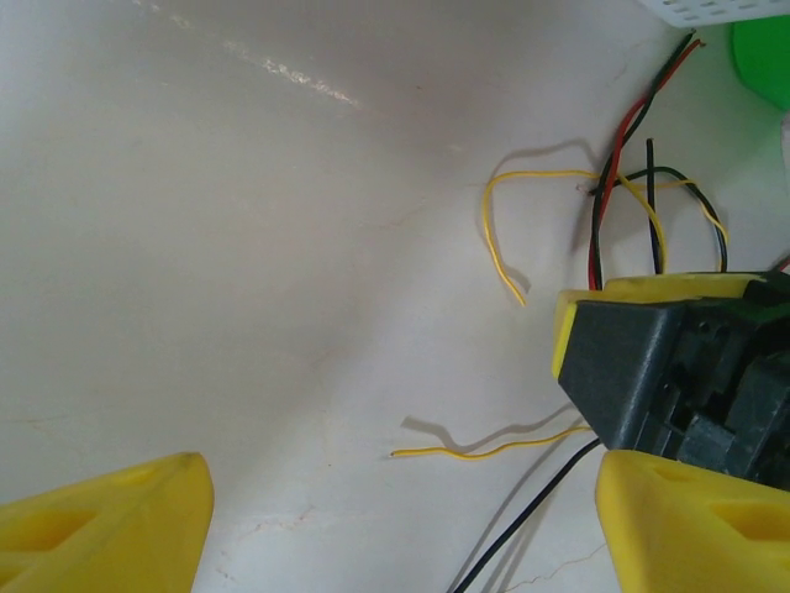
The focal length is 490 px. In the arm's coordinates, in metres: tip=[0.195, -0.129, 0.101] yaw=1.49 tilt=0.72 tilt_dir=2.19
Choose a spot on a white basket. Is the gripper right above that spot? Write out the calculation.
White basket: pixel (681, 17)
Where the gripper would land: (261, 396)
Offset right in the picture ≈ 0.231 m
Offset up in the picture ≈ 0.187 m
Picture right, in the arm's axes = (cos(yaw), sin(yaw)) = (cos(1.49), sin(1.49)) = (0.081, 0.997)
Picture up, in the arm's axes = (-sin(yaw), cos(yaw)) = (-0.997, 0.081)
Move = offset right * picture right + offset up * picture up = 0.231 * (0.081, 0.997) + 0.187 * (-0.997, 0.081) = (-0.168, 0.245) m
New position = tip + move = (0.195, -0.129) + (-0.168, 0.245) = (0.027, 0.116) m
Distance to move = sqrt((-0.168)^2 + 0.245^2) = 0.297 m
Lined up (within 0.02 m)? 0.297 >= 0.02, so no
